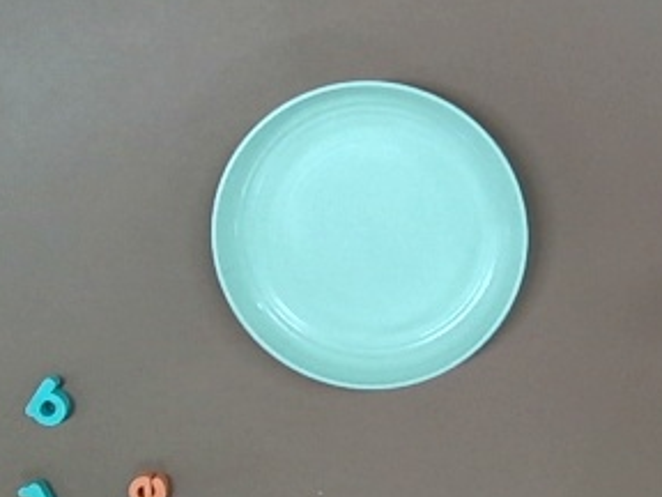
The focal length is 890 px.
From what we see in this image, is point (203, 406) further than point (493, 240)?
Yes

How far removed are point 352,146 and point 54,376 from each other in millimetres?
262

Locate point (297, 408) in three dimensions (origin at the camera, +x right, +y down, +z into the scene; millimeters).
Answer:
(-21, 109, 624)

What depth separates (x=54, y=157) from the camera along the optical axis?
61.0 cm

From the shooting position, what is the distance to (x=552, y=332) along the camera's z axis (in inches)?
23.02

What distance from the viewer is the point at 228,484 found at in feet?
2.113

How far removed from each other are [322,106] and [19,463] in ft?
1.092

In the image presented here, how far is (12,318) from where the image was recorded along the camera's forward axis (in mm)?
639

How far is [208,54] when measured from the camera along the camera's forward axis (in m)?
0.580

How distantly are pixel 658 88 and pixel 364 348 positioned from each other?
0.256 metres

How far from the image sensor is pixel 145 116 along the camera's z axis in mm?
595

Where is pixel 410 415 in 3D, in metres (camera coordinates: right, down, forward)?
(0.055, 0.114, 0.613)

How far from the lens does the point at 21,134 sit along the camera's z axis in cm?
61.0

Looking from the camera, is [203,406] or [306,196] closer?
[306,196]

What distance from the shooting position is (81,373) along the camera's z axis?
2.104ft

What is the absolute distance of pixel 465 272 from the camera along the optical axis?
0.577m

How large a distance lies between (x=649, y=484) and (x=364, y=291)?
24.2cm

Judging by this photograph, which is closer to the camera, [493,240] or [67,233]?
[493,240]

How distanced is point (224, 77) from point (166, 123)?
48mm

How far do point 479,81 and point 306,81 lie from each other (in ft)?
0.359

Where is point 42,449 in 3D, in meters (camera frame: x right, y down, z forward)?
(-0.196, 0.139, 0.658)
